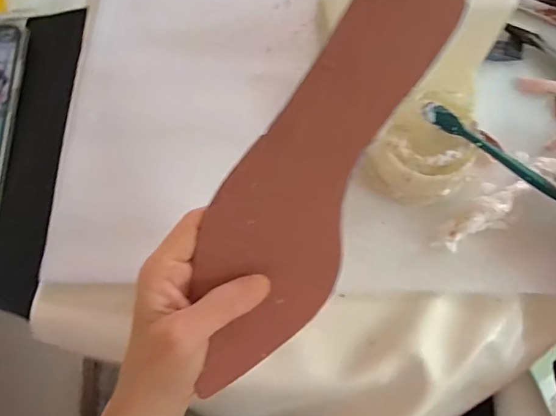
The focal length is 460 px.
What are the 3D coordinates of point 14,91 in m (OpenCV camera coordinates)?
(-0.205, -0.092, 0.371)

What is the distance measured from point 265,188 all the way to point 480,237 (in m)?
0.170

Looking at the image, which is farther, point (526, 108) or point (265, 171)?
point (526, 108)

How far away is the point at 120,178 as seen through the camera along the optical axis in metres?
0.362

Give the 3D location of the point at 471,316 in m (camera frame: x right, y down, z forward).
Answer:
(0.136, 0.076, 0.322)

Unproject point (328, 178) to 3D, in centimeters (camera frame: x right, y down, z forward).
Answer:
(2.8, -1.6, 25.0)

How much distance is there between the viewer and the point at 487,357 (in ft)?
1.045

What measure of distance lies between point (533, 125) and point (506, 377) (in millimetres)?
194

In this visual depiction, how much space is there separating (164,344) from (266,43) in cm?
25.5

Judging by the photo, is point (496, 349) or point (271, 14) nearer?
point (496, 349)

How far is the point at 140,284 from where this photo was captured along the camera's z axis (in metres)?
0.273

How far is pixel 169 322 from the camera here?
256 mm

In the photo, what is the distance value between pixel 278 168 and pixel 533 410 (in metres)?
0.272

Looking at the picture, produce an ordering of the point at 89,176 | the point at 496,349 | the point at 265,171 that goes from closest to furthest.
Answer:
the point at 265,171
the point at 496,349
the point at 89,176

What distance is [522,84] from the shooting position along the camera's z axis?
36.2 cm

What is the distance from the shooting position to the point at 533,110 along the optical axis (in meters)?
0.359

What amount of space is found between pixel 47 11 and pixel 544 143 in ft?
1.403

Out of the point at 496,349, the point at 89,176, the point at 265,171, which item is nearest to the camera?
the point at 265,171

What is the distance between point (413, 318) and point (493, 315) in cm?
5.8

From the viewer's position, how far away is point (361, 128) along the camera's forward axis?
0.242m

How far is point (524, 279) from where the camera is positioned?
32.6 cm

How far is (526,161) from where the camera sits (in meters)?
0.346

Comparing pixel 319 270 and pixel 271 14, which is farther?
pixel 271 14
